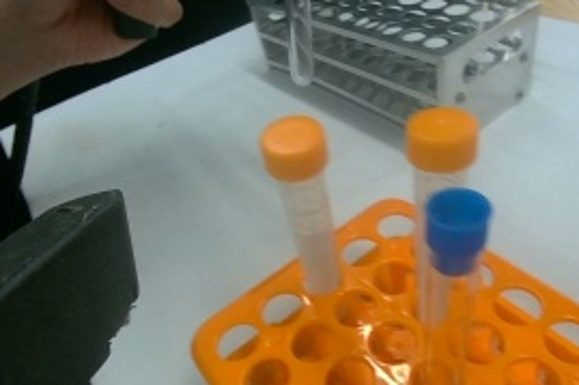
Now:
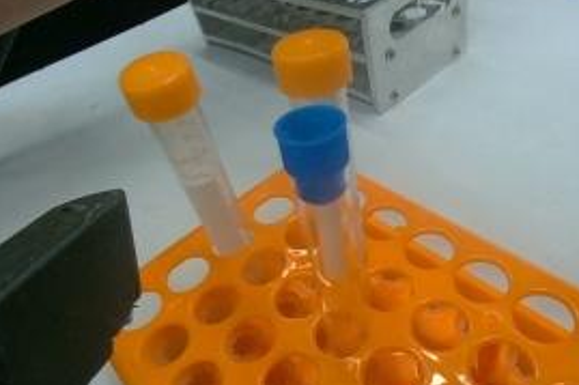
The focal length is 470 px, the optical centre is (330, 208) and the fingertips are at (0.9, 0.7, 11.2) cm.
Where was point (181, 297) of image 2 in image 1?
[278, 332]
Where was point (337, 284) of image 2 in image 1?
[434, 335]
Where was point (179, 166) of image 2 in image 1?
[296, 218]
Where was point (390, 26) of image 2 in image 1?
[463, 72]
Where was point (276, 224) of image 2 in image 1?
[365, 266]
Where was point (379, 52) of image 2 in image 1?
[451, 96]
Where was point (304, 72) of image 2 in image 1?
[438, 151]
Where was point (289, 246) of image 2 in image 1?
[380, 289]
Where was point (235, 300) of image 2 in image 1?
[329, 338]
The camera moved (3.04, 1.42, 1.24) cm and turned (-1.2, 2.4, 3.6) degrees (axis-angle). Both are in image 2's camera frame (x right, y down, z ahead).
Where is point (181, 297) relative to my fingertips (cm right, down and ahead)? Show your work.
Same point in image 1: (278, 332)
Lens distortion: small
Without the rotation = (278, 332) rotated by (1.2, -2.4, -3.6) degrees = (266, 326)
Disparity in x = 266 - 181 = 85 px
Pixels from centre = 266 - 330 = -64 px
Depth = (focal length · move right - pixels from centre · move ahead) / disparity = (470 · 3.04 - (-64) · 1.24) / 85 = (1428.8 - (-79.36)) / 85 = 1508.16 / 85 = 17.7 cm
Right of the camera = (x - centre x) · depth / focal length = (181 - 330) · 17.7 / 470 = -5.6 cm
Down from the camera = (y - centre y) · depth / focal length = (297 - 208) · 17.7 / 470 = 3.4 cm
From the fingertips = (right, down, depth) - fingertips = (-5.6, 3.4, 17.7) - (0.9, 0.7, 11.2) = (-6.5, 2.7, 6.5) cm
Between the fingers? no
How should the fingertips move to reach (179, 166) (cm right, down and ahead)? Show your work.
Same point in image 1: (296, 218)
Lens distortion: small
Without the rotation = (296, 218) rotated by (1.2, -2.4, -3.6) degrees = (277, 211)
Disparity in x = 277 - 179 = 98 px
Pixels from centre = 277 - 330 = -53 px
Depth = (focal length · move right - pixels from centre · move ahead) / disparity = (470 · 3.04 - (-53) · 1.24) / 98 = (1428.8 - (-65.72)) / 98 = 1494.52 / 98 = 15.3 cm
Right of the camera = (x - centre x) · depth / focal length = (179 - 330) · 15.3 / 470 = -4.9 cm
Down from the camera = (y - centre y) · depth / focal length = (166 - 208) · 15.3 / 470 = -1.4 cm
From the fingertips = (right, down, depth) - fingertips = (-4.9, -1.4, 15.3) - (0.9, 0.7, 11.2) = (-5.8, -2.1, 4.1) cm
Between the fingers? no
